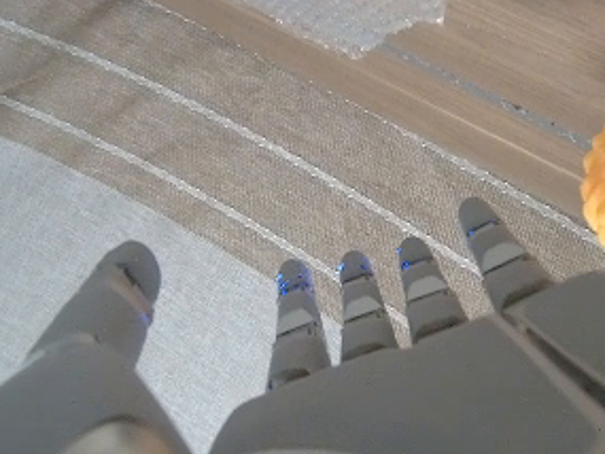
Looking at the spot at [20, 60] and the spot at [572, 147], what sits nearer the lens is the spot at [572, 147].
Between the spot at [128, 134] and the spot at [408, 100], the one lying at greater depth is the spot at [128, 134].
Measured from the camera, the closer of the spot at [52, 107] and the spot at [601, 191] is the spot at [601, 191].
Seen from the camera, the spot at [113, 236] lies at a depth of 29.6 inches.
